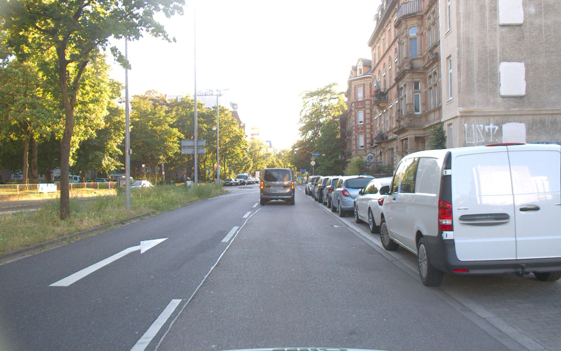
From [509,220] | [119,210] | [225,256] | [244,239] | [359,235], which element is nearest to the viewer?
[509,220]

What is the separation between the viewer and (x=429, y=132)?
31265 mm

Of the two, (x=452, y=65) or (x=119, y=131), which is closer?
(x=452, y=65)

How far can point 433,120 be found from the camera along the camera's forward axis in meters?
30.5

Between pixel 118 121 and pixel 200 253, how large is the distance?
47534 mm

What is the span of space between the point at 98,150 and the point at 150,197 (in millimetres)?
32642

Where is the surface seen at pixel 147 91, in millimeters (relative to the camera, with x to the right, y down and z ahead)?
(-22917, -12968, 78826)

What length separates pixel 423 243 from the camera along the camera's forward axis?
6.89 metres

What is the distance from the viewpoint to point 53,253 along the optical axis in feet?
29.6

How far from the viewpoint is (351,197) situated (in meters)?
17.4

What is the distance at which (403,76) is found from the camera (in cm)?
3384

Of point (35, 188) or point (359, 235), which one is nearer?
point (359, 235)

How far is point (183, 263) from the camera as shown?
817 cm

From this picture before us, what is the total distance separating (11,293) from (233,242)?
17.6 feet

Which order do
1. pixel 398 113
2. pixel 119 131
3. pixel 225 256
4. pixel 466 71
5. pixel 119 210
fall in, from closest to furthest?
1. pixel 225 256
2. pixel 119 210
3. pixel 466 71
4. pixel 398 113
5. pixel 119 131

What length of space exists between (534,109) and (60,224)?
77.8 feet

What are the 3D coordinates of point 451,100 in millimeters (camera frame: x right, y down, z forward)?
(9415, -3857, 26629)

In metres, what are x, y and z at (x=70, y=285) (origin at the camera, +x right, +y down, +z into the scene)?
(-2.97, 1.49, 6.53)

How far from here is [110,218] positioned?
14.1m

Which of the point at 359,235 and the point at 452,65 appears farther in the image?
the point at 452,65

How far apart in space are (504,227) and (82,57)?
11.3m

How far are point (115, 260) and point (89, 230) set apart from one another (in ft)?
13.5

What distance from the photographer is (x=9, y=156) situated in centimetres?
4462
